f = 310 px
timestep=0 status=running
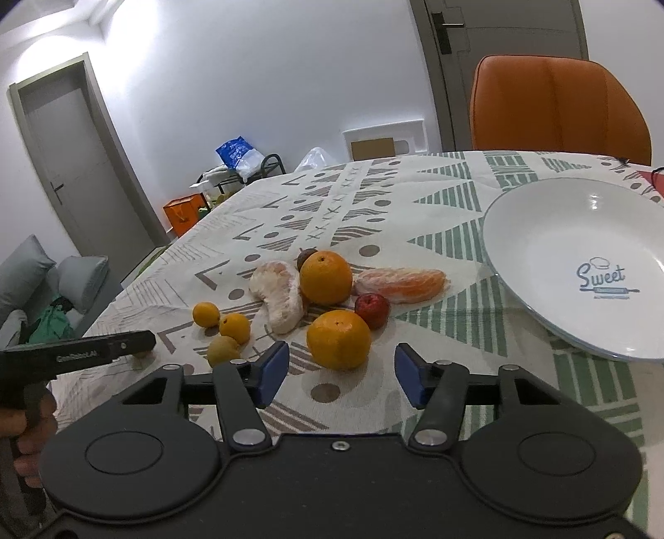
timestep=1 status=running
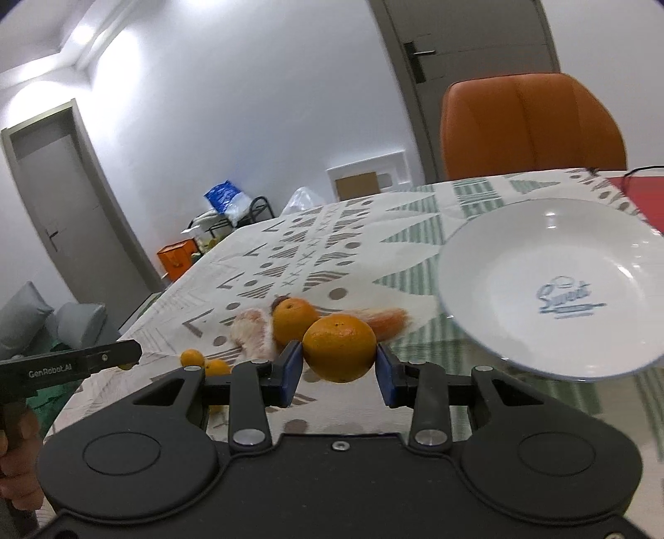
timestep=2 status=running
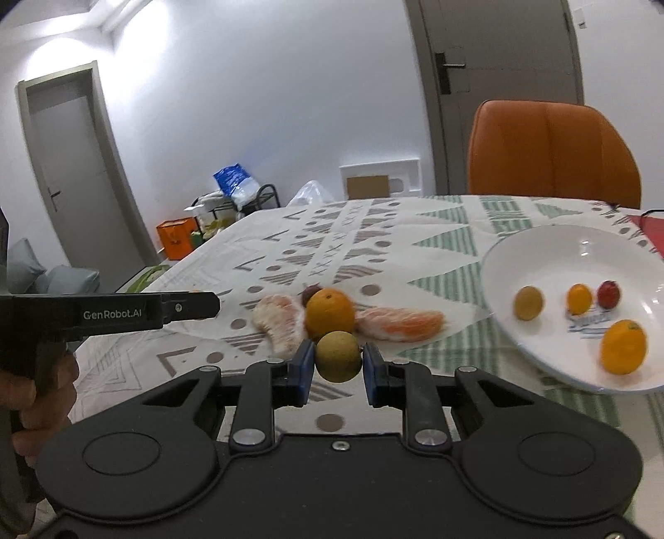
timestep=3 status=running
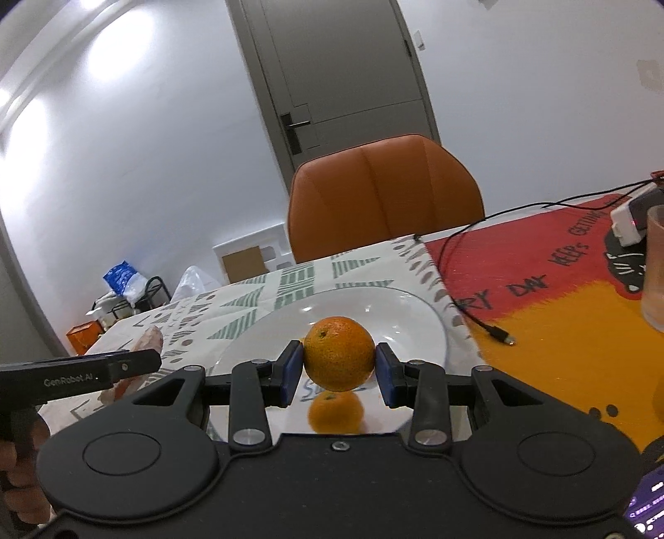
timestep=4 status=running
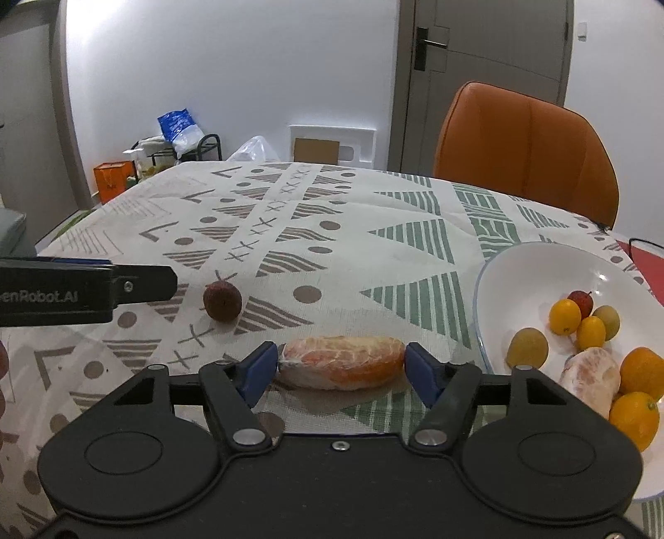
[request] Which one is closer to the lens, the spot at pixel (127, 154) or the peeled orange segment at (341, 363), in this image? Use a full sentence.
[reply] Looking at the spot at pixel (127, 154) and the peeled orange segment at (341, 363), the camera sits closer to the peeled orange segment at (341, 363).
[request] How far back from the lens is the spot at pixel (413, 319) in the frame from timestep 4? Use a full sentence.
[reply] The distance from the camera to the spot at pixel (413, 319) in the frame from timestep 4 is 7.7 inches.
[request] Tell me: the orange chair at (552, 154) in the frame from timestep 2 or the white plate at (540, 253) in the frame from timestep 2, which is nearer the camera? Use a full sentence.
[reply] In the depth comparison of the orange chair at (552, 154) in the frame from timestep 2 and the white plate at (540, 253) in the frame from timestep 2, the closer one is the white plate.
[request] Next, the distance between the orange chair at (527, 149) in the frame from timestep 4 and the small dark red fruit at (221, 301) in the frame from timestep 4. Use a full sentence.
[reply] Going straight from the orange chair at (527, 149) in the frame from timestep 4 to the small dark red fruit at (221, 301) in the frame from timestep 4 covers 27.0 inches.
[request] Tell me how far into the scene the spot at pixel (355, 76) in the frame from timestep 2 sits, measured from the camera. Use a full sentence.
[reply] The spot at pixel (355, 76) in the frame from timestep 2 is at a depth of 56.1 inches.
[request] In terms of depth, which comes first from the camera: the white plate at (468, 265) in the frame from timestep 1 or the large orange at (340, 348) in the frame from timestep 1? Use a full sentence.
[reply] Out of the white plate at (468, 265) in the frame from timestep 1 and the large orange at (340, 348) in the frame from timestep 1, closest to the camera is the large orange.
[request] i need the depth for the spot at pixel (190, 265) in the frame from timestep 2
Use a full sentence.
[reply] The range from the camera to the spot at pixel (190, 265) in the frame from timestep 2 is 17.6 inches.
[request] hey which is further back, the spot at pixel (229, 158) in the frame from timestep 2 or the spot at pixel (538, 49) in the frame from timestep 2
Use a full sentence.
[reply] Looking at the spot at pixel (229, 158) in the frame from timestep 2 and the spot at pixel (538, 49) in the frame from timestep 2, the one further back is the spot at pixel (229, 158) in the frame from timestep 2.
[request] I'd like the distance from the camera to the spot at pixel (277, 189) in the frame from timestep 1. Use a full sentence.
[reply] Along the camera's viewing axis, the spot at pixel (277, 189) in the frame from timestep 1 is 75.1 inches out.
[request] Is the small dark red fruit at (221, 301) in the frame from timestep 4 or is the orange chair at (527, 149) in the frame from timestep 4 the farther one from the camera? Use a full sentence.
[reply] Comparing the orange chair at (527, 149) in the frame from timestep 4 and the small dark red fruit at (221, 301) in the frame from timestep 4, the more distant object is the orange chair.
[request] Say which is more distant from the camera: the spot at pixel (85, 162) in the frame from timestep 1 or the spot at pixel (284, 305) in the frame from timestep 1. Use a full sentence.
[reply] Out of the spot at pixel (85, 162) in the frame from timestep 1 and the spot at pixel (284, 305) in the frame from timestep 1, the one further from the camera is the spot at pixel (85, 162) in the frame from timestep 1.
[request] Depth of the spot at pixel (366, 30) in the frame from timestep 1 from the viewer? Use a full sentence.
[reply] Measured from the camera, the spot at pixel (366, 30) in the frame from timestep 1 is 48.2 inches away.
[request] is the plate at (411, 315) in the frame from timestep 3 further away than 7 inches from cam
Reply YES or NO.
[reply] YES
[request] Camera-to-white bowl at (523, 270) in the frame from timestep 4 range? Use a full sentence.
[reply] The white bowl at (523, 270) in the frame from timestep 4 is at a depth of 7.7 inches.
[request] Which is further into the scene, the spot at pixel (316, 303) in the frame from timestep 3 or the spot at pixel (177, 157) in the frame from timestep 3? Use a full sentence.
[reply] When the spot at pixel (316, 303) in the frame from timestep 3 and the spot at pixel (177, 157) in the frame from timestep 3 are compared by camera distance, the farther is the spot at pixel (177, 157) in the frame from timestep 3.
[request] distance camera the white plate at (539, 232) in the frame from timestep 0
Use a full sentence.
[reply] From the look of it, the white plate at (539, 232) in the frame from timestep 0 is 8.7 inches from the camera.
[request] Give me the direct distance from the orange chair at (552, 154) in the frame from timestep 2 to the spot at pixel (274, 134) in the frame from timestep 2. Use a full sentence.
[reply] The Euclidean distance from the orange chair at (552, 154) in the frame from timestep 2 to the spot at pixel (274, 134) in the frame from timestep 2 measures 62.6 inches.
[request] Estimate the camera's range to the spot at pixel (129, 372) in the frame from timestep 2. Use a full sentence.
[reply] The camera sees the spot at pixel (129, 372) in the frame from timestep 2 at a depth of 9.9 inches.
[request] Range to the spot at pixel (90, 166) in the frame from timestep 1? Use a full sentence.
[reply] From where the picture was taken, the spot at pixel (90, 166) in the frame from timestep 1 is about 74.0 inches away.
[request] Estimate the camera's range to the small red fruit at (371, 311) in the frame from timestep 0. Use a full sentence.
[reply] Seen from the camera, the small red fruit at (371, 311) in the frame from timestep 0 lies at a depth of 8.1 inches.
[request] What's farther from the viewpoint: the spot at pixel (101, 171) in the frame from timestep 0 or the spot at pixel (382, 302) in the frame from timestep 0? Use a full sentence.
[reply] Out of the spot at pixel (101, 171) in the frame from timestep 0 and the spot at pixel (382, 302) in the frame from timestep 0, the one further from the camera is the spot at pixel (101, 171) in the frame from timestep 0.
